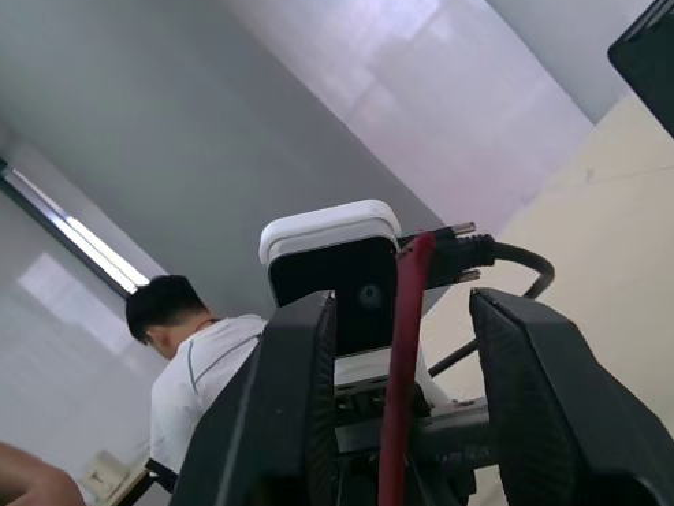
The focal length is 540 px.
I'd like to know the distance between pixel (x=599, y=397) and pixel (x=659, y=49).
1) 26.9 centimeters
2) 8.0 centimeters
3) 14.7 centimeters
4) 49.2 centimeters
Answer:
3
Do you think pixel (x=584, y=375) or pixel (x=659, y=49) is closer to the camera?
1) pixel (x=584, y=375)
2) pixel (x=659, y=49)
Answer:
1
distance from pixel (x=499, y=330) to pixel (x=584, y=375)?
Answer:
1.8 centimeters
